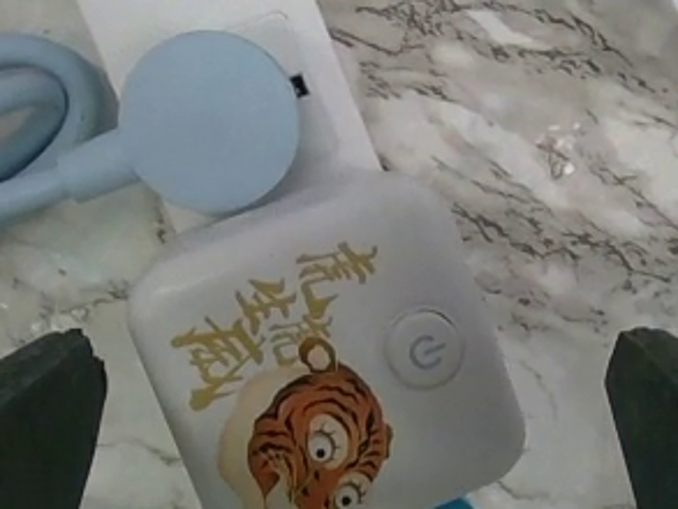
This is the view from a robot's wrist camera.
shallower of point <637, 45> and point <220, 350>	Point <220, 350>.
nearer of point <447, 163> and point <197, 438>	Point <197, 438>.
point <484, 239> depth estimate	24.3 centimetres.
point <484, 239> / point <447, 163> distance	2.3 centimetres.
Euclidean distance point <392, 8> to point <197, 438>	13.0 centimetres.
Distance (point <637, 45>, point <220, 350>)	15.2 centimetres.
